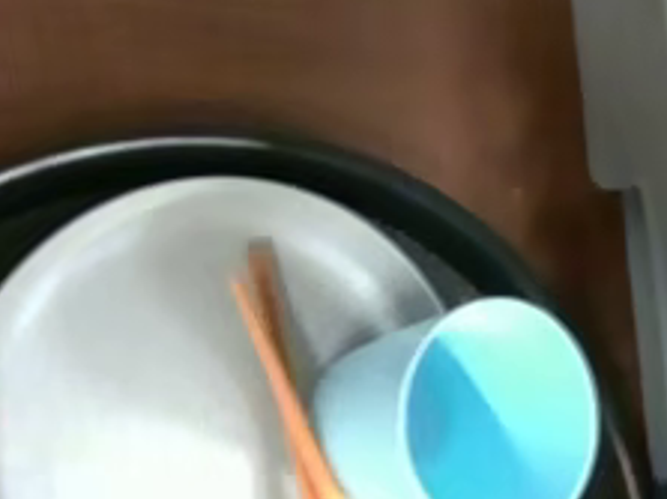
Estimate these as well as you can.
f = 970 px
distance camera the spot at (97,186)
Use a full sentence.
The spot at (97,186) appears at a camera distance of 34.2 cm.
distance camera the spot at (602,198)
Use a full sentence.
The spot at (602,198) appears at a camera distance of 45.8 cm.
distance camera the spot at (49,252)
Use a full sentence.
The spot at (49,252) appears at a camera distance of 32.1 cm.
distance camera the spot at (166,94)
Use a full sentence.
The spot at (166,94) appears at a camera distance of 37.1 cm.
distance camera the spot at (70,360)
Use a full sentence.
The spot at (70,360) appears at a camera distance of 33.2 cm.
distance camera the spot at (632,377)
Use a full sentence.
The spot at (632,377) appears at a camera distance of 44.4 cm.
